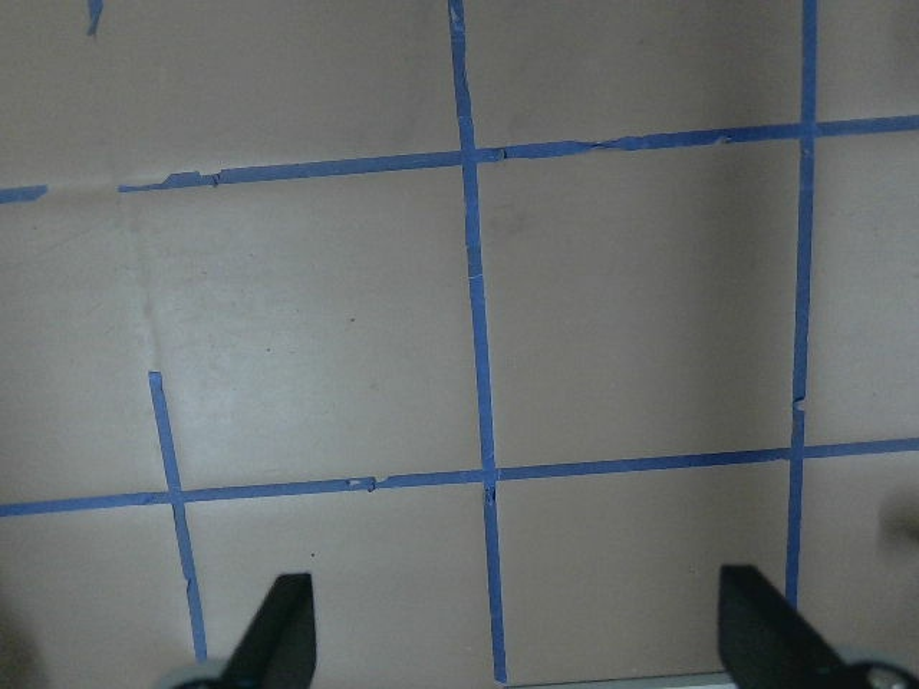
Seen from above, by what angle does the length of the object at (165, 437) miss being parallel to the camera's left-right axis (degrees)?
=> 86°.
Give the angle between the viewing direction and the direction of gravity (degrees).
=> 12°.
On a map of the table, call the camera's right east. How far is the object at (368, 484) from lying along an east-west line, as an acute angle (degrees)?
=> 4°.
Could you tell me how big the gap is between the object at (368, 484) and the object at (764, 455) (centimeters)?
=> 1.1 centimeters.
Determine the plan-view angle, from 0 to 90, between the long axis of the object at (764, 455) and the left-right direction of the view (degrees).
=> 5°.
